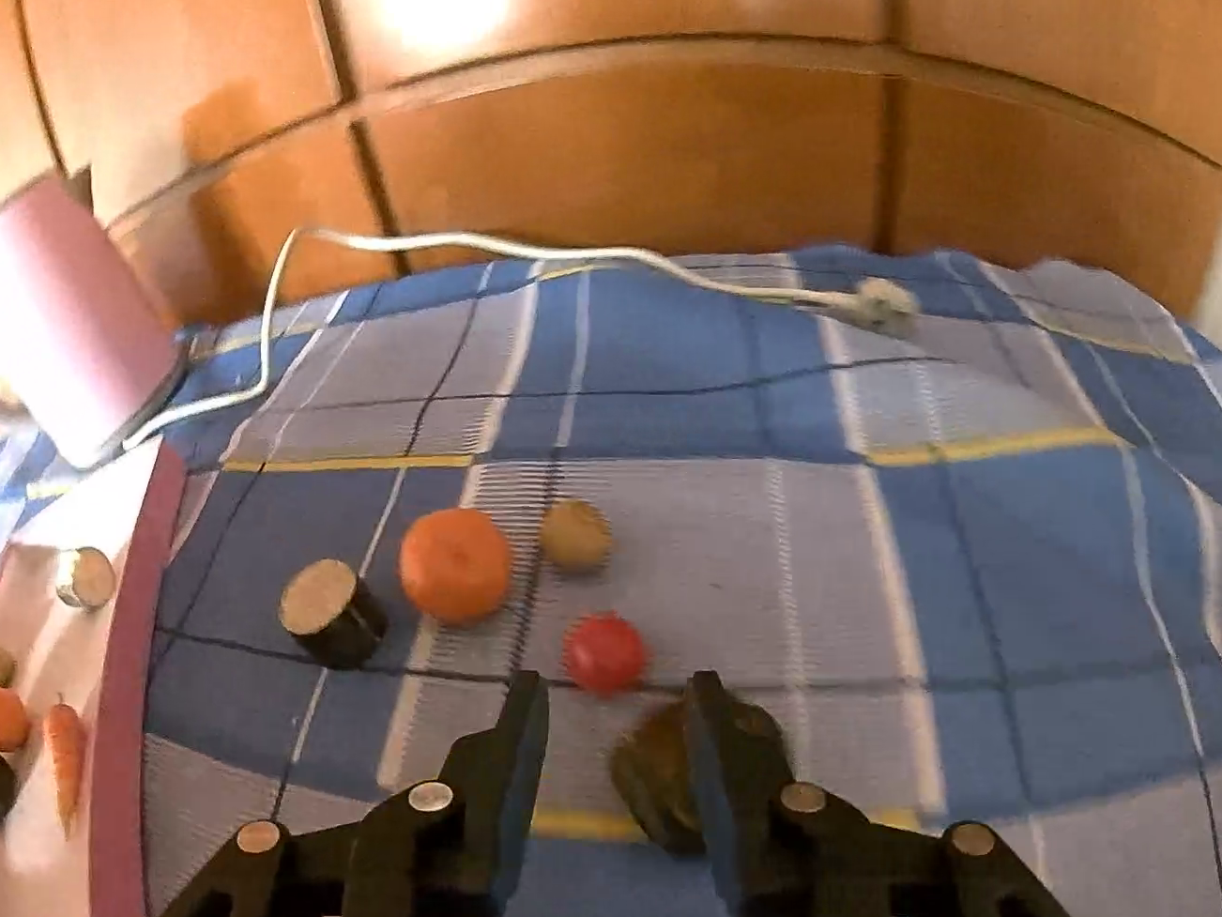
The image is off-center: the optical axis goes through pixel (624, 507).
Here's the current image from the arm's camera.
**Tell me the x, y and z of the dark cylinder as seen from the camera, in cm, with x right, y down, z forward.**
[-9.7, 2.7, 18.1]

